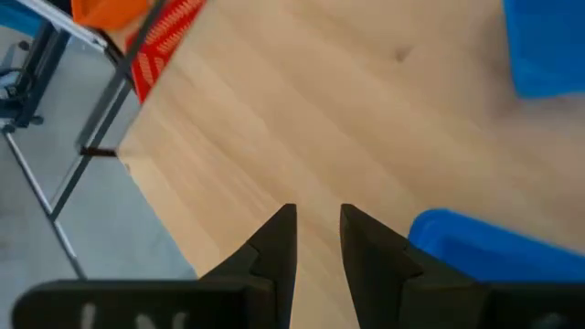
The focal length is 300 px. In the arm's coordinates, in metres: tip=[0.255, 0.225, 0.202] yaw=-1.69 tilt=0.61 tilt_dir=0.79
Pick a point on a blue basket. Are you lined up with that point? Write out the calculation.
Blue basket: pixel (492, 254)
Spot straight below the gripper: (372, 195)
Error right in the image ~ 0.060 m
Error up in the image ~ -0.026 m
Image right, in the arm's axes = (cos(yaw), sin(yaw)) = (cos(-1.69), sin(-1.69)) = (-0.119, -0.993)
Image up, in the arm's axes = (-sin(yaw), cos(yaw)) = (0.993, -0.119)
Move = error right * image right + error up * image up = 0.060 * (-0.119, -0.993) + (-0.026) * (0.993, -0.119) = (-0.033, -0.056) m
Target = tip + move = (0.255, 0.225) + (-0.033, -0.056) = (0.222, 0.169) m
Length of the move = sqrt((-0.033)**2 + (-0.056)**2) = 0.065 m
Lined up (within 0.02 m)? 0.065 >= 0.02, so no
